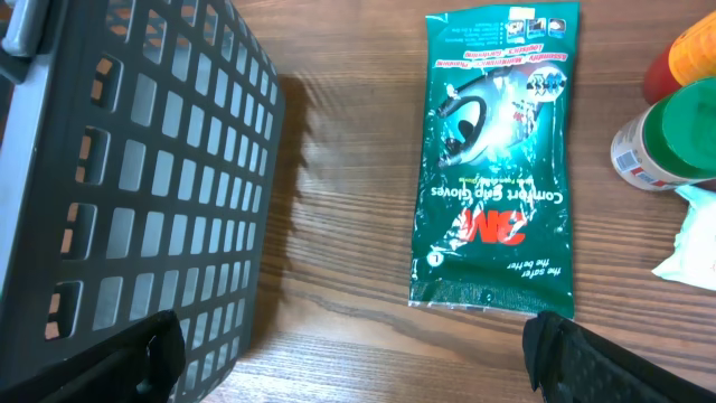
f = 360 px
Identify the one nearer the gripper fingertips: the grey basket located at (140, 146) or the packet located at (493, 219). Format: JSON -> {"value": "grey basket"}
